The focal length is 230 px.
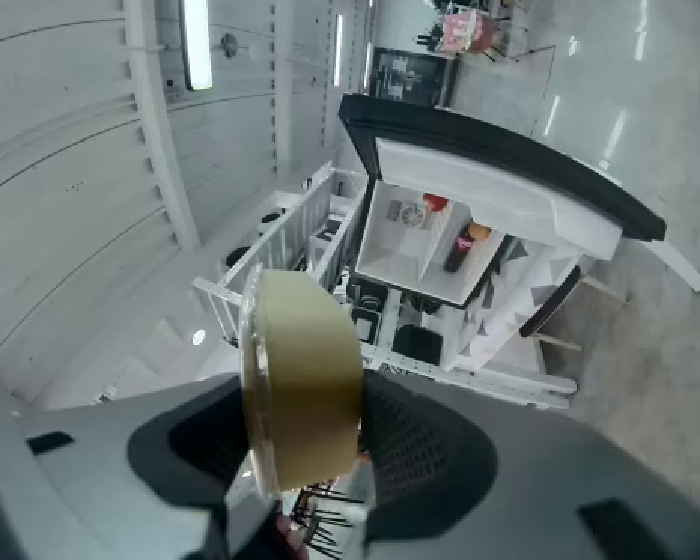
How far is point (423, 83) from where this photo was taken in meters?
3.442

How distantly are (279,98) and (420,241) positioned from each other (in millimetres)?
2808

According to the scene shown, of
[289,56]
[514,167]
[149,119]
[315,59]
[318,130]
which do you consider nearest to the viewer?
[514,167]

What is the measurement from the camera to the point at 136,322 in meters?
1.261

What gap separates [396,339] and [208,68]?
2.116 m

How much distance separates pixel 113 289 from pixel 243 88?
2.306 m

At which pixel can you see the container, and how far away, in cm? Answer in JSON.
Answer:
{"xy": [303, 377], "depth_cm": 7.9}

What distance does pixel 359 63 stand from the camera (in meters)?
3.583

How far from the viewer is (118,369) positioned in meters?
1.106

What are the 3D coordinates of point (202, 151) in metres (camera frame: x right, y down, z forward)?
(-1.315, -1.179, 1.602)

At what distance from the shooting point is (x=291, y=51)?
191.0 cm

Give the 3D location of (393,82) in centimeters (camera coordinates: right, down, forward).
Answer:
(100.7, -381.5, 356.3)

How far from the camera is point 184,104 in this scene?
119.9 cm

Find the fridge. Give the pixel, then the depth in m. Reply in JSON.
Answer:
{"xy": [461, 225], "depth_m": 0.812}

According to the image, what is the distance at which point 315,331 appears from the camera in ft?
0.298

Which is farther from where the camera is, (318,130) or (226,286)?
(318,130)

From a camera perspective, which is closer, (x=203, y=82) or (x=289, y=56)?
(x=203, y=82)

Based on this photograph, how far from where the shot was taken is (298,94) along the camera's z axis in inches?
106.72

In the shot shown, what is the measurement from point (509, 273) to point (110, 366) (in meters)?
2.301
